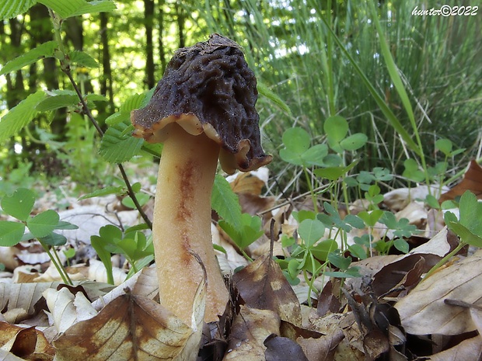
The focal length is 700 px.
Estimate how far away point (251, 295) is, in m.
0.290
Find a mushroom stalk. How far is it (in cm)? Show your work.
Location: (186, 224)
Endpoints: (180, 126), (190, 324)
Size in the image = sqrt((190 - 180)**2 + (324 - 126)**2) = 198 px
Real size ~ 8.5 cm
Distance = focal length * real size / size in the image = 700 * 8.5 / 198 = 30.1 cm
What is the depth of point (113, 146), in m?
0.331
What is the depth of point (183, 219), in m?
0.303
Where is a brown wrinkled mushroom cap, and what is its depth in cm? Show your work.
Location: (208, 102)
Endpoints: (168, 64), (269, 161)
Size in the image = sqrt((269 - 168)**2 + (161 - 64)**2) = 140 px
Real size ~ 5.8 cm
Distance = focal length * real size / size in the image = 700 * 5.8 / 140 = 29.0 cm
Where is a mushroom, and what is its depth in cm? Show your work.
Location: (191, 157)
Endpoints: (182, 318), (214, 34)
Size in the image = sqrt((214 - 182)**2 + (318 - 34)**2) = 286 px
Real size ~ 12.1 cm
Distance = focal length * real size / size in the image = 700 * 12.1 / 286 = 29.6 cm
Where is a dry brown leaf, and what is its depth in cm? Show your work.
Location: (267, 289)
Endpoints: (244, 268), (301, 319)
Size in the image = sqrt((301 - 244)**2 + (319 - 268)**2) = 76 px
Real size ~ 3.2 cm
Distance = focal length * real size / size in the image = 700 * 3.2 / 76 = 29.5 cm
